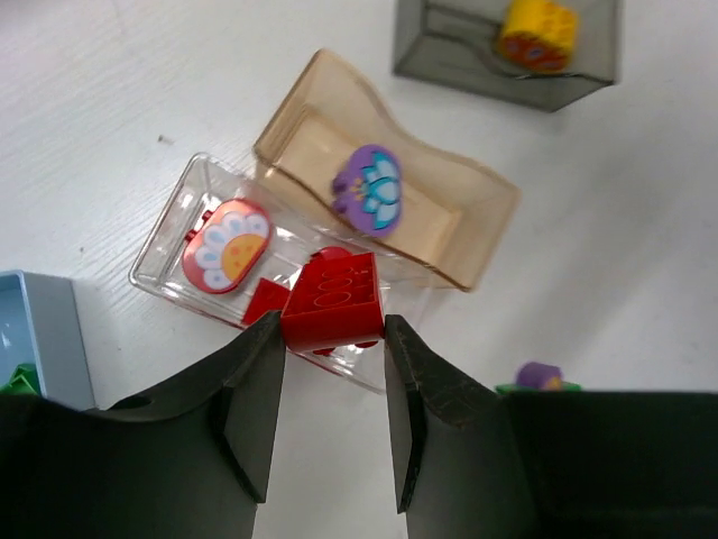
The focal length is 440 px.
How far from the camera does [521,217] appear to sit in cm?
37.1

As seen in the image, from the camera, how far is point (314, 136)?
32.3 centimetres

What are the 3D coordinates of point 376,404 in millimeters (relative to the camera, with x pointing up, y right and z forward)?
(-97, 19, 327)

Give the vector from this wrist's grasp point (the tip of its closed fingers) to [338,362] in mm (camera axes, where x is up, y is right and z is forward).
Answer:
(-47, -4, 171)

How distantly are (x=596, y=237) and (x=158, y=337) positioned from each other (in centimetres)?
36.9

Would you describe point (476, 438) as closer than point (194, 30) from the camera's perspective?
Yes

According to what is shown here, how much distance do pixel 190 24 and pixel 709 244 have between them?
50.5 cm

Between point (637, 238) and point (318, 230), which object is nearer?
point (318, 230)

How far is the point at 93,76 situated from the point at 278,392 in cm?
26.8

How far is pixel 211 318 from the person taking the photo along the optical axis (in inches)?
11.72

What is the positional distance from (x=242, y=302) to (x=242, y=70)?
0.542 ft

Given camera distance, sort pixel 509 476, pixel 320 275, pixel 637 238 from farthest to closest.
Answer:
pixel 637 238 → pixel 320 275 → pixel 509 476

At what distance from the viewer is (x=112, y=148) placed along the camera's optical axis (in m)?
0.286

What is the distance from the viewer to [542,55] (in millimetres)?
356

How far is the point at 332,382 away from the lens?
319mm

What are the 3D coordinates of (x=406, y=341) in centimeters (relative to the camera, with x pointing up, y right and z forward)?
(-1.7, 1.4, 11.3)

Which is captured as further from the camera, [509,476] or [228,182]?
[228,182]

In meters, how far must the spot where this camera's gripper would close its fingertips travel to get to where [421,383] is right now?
0.067

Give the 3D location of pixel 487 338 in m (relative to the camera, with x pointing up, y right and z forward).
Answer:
(-0.052, 0.111, 0.356)

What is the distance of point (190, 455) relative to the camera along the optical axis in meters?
0.063

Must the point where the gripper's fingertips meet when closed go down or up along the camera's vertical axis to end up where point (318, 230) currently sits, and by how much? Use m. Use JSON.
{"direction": "up", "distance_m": 0.048}

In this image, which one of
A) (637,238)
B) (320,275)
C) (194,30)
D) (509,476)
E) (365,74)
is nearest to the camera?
(509,476)

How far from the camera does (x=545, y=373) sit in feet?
1.108

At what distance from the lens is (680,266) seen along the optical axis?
16.48 inches

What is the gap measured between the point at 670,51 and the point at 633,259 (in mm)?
216

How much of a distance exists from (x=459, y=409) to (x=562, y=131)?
39.0cm

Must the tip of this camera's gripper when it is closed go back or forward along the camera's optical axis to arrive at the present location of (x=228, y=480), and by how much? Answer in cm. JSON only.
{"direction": "back", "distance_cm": 6.8}
